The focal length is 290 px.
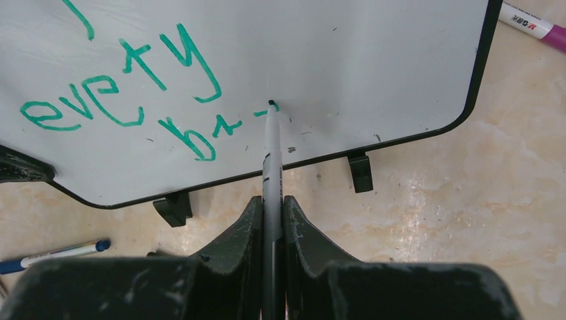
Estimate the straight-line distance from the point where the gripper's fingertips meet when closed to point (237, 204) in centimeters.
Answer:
10.4

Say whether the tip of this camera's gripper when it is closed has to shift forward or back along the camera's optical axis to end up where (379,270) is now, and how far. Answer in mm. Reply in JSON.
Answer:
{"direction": "back", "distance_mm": 115}

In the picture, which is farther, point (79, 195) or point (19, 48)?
point (79, 195)

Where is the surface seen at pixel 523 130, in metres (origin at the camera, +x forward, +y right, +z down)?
(0.198, 0.167, -0.022)

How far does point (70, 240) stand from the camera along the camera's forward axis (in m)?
0.283

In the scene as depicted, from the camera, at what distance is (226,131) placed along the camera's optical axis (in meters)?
0.186

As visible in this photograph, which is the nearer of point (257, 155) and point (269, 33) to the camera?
point (269, 33)

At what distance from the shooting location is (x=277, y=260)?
95 mm

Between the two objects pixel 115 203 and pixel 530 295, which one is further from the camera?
pixel 115 203

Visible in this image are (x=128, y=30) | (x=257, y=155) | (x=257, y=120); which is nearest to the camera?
(x=128, y=30)

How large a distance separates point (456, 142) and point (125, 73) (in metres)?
0.219

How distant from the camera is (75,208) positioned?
0.281 m

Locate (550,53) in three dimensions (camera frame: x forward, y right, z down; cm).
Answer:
(19.4, 18.1, -7.4)

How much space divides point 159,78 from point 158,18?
0.109 feet

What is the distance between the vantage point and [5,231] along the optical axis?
0.988 ft

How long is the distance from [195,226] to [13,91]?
15.4cm

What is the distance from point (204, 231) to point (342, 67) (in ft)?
0.592

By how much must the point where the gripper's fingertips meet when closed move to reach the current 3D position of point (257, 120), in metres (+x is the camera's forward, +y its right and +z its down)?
(0.031, -0.012, -0.047)

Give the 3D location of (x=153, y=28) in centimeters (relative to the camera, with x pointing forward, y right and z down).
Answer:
(13.3, -6.0, -6.2)

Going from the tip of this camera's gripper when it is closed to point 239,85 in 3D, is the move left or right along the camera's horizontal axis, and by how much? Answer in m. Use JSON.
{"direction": "left", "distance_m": 0.020}

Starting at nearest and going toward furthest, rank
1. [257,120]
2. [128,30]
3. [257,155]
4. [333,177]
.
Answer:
[128,30] < [257,120] < [257,155] < [333,177]

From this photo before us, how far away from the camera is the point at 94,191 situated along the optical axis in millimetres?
228

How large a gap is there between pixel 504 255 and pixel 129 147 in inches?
10.72

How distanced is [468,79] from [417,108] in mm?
31

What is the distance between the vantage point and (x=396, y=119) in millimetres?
184

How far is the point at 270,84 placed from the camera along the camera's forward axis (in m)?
0.159

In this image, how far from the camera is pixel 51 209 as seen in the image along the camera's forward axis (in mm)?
288
